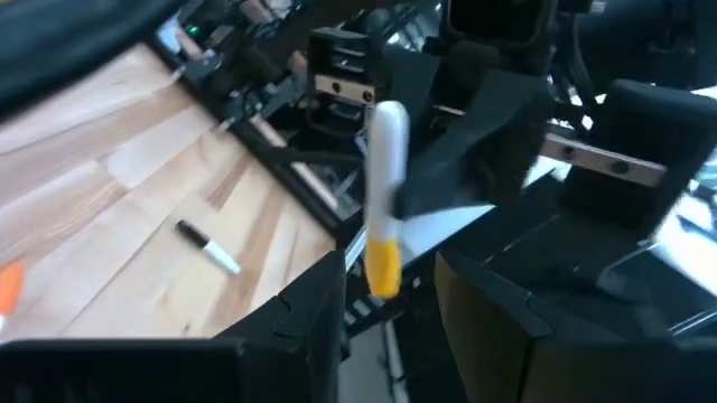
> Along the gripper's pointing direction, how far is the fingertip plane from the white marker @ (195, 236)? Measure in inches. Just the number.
10.5
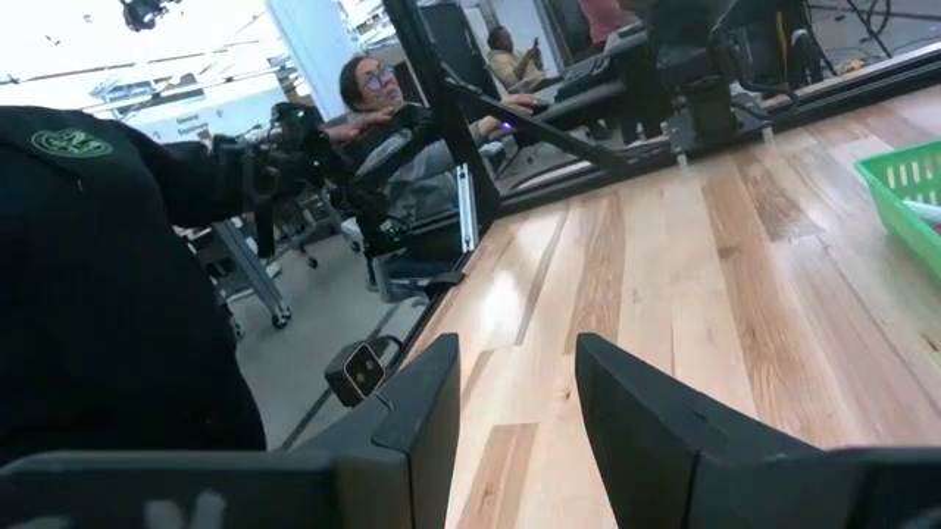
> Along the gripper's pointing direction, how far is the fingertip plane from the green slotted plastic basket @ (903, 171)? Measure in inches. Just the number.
10.3
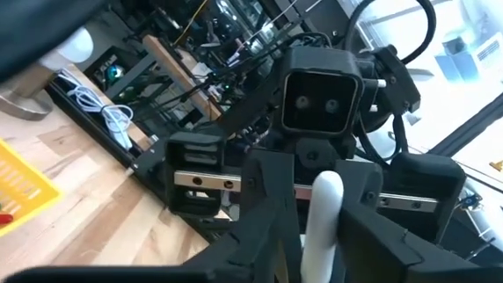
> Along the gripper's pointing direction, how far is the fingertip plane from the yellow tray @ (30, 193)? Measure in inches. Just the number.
6.8
